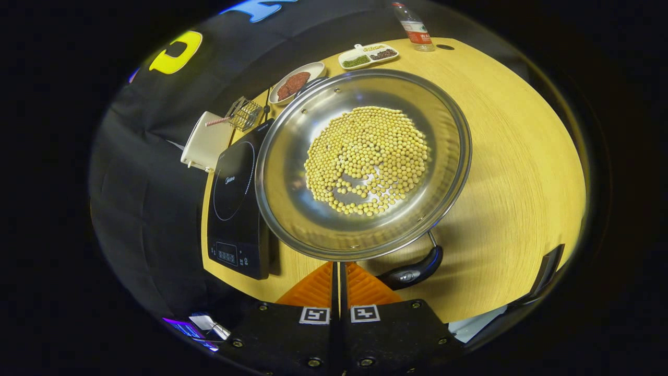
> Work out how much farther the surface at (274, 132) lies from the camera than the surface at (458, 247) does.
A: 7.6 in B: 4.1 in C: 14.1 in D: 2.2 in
B
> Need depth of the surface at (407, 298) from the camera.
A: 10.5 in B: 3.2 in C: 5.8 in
C
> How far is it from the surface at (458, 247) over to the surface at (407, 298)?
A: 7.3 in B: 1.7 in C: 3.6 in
C
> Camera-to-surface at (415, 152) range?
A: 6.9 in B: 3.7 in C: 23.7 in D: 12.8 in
A
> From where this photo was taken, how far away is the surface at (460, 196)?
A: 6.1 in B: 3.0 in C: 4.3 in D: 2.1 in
A
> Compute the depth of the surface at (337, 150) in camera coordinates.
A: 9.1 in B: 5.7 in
A
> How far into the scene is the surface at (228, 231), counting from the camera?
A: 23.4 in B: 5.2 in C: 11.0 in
C
